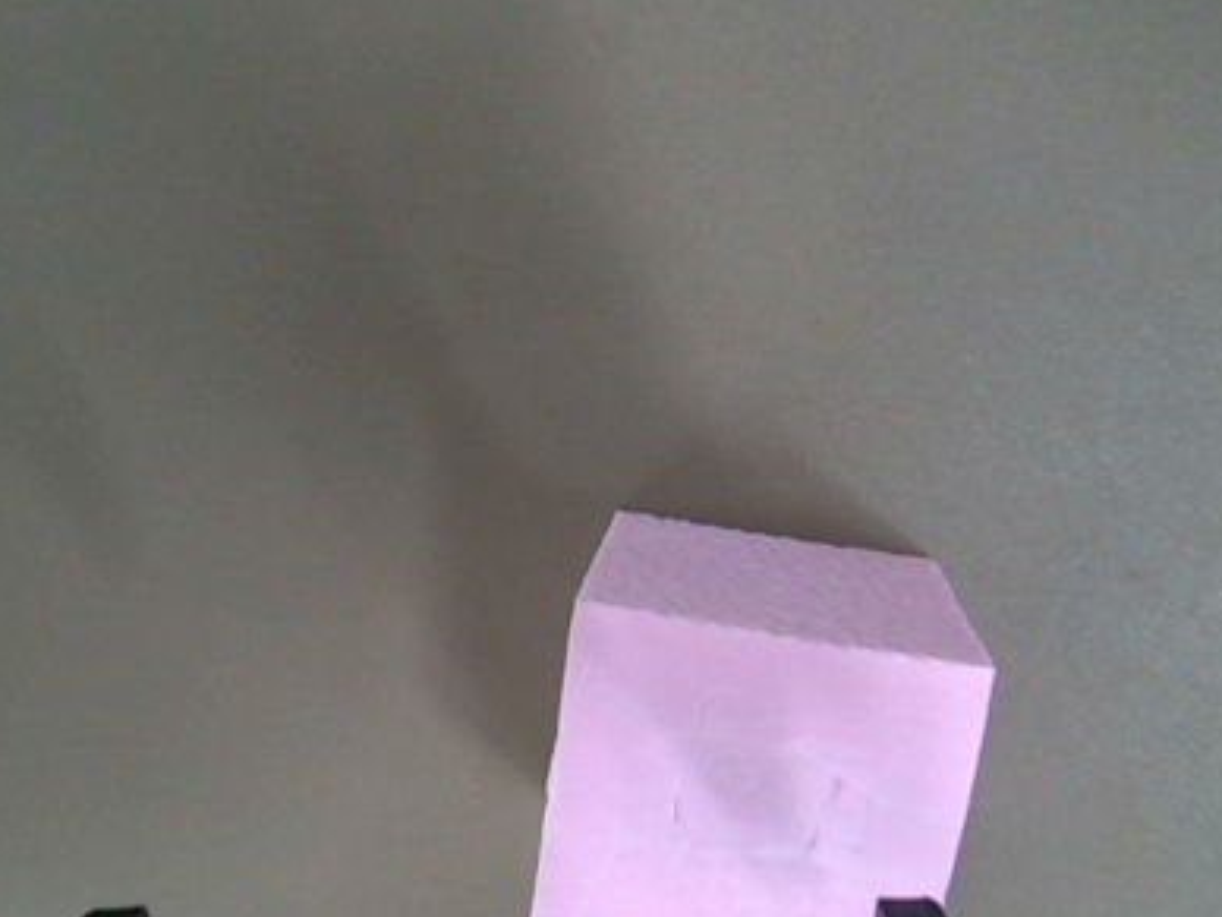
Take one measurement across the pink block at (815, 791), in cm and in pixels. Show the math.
Physical span ~ 5.8 cm
Endpoints: (560, 746), (966, 818)
Span in pixels = sqrt((966 - 560)**2 + (818 - 746)**2) = 412 px
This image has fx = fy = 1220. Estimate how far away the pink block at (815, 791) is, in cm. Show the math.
Depth = focal length * physical span / span in pixels = 1220 * 5.8 / 412 = 17.2 cm
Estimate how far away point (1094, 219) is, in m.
0.213
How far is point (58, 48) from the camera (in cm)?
22.9
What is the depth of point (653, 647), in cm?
17.1
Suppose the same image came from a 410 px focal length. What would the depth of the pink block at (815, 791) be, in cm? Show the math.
Depth = focal length * physical span / span in pixels = 410 * 5.8 / 412 = 5.8 cm
